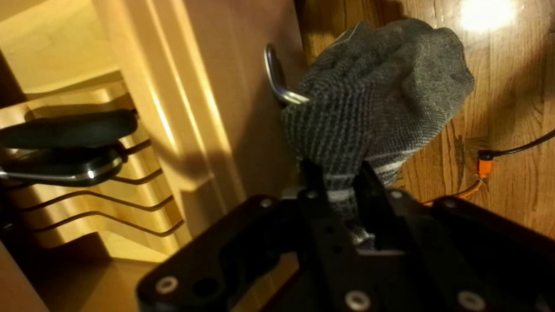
the spot at (426, 258) distance from viewpoint (centimeters): 8.5
the spot at (429, 257) distance from viewpoint (centimeters): 8.5
the spot at (486, 185) distance from viewpoint (centimeters): 99.1
the spot at (23, 279) distance from viewpoint (centimeters): 27.8
the spot at (432, 266) distance from viewpoint (centimeters): 8.0
the spot at (496, 109) distance from viewpoint (centimeters): 90.1
camera depth of the spot at (319, 36) (centimeters): 97.1
